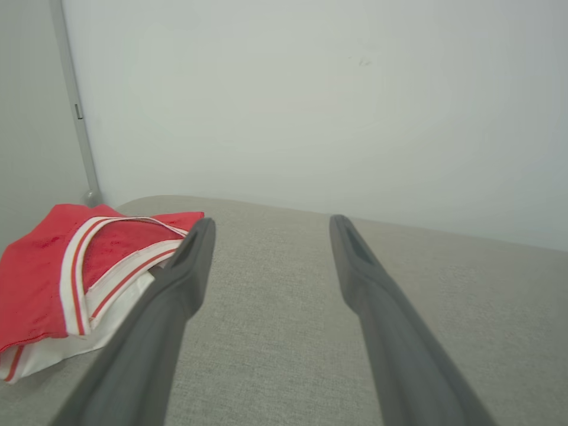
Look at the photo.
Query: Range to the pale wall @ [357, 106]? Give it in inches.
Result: approximately 23.2 inches
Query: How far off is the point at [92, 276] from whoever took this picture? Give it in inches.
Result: approximately 10.2 inches
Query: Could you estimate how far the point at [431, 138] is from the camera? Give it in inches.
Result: approximately 23.2 inches
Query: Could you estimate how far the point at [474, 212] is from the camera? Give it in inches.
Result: approximately 25.2 inches
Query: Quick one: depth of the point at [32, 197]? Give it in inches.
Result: approximately 24.6 inches
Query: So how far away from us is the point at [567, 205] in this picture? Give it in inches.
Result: approximately 23.5 inches
